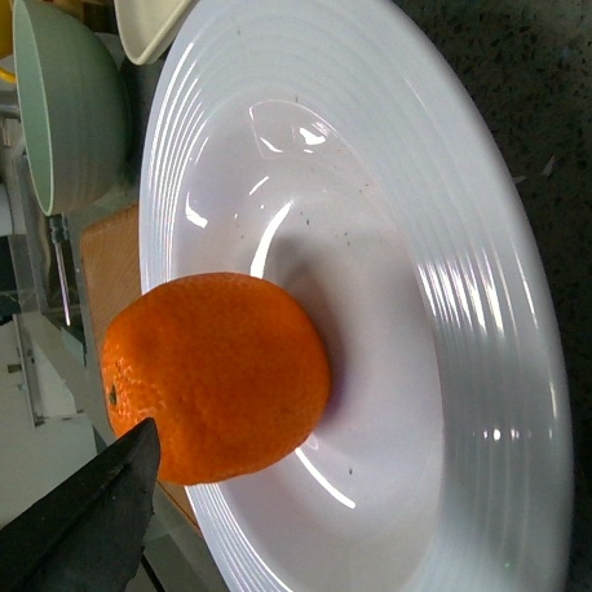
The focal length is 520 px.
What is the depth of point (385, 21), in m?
0.09
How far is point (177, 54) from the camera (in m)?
0.17
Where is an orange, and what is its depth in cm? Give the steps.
Location: (215, 356)
Opposite edges: (108, 403), (323, 347)
Span in the image = √((323 - 108)² + (403 - 347)²) = 222 px
True span ≈ 6.8 cm
Distance from the camera = focal length × true span / span in the image = 520 × 6.8 / 222 = 15.9 cm
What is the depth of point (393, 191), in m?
0.10
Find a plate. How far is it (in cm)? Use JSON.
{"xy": [323, 162], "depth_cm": 15.2}
